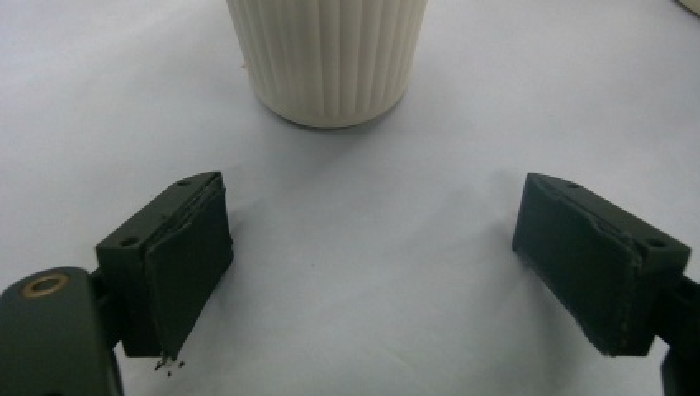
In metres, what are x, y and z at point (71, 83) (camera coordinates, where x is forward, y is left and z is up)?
(0.125, 0.098, 0.041)

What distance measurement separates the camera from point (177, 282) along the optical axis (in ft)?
0.220

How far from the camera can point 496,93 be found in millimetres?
127

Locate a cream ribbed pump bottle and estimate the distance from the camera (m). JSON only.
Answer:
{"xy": [326, 56], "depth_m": 0.092}

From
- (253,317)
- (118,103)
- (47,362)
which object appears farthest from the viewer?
(118,103)

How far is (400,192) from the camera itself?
11.0cm

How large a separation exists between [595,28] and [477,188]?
0.091 m

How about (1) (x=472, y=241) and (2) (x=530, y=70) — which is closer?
(1) (x=472, y=241)

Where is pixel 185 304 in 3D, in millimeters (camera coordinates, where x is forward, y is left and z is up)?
(70, 32, -21)

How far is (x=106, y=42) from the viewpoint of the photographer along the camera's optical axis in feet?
0.438

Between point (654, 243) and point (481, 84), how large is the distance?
8.4cm

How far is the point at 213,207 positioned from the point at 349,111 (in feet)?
0.169

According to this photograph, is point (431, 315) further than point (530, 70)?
No

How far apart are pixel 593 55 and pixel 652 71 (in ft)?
0.070

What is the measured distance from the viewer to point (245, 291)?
0.097 m

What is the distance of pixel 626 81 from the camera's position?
0.426 feet

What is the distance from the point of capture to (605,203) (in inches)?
2.86

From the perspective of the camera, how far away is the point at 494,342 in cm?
9.3
